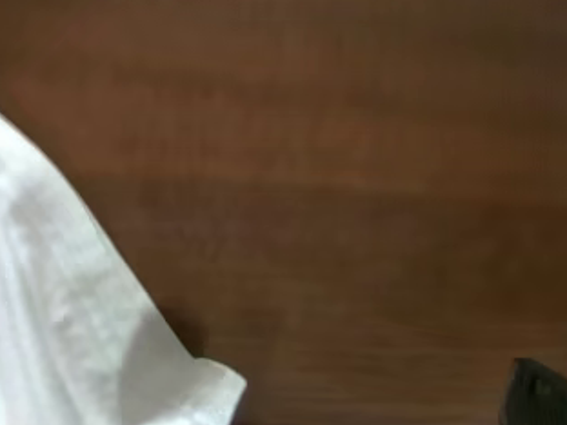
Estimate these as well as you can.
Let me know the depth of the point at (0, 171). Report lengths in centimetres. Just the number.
21.6
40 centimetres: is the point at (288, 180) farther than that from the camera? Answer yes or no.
No.
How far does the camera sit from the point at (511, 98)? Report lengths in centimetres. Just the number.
26.3
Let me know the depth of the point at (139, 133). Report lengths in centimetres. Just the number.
22.9
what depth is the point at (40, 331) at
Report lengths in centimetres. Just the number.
21.3
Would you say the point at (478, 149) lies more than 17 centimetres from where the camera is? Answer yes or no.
Yes.
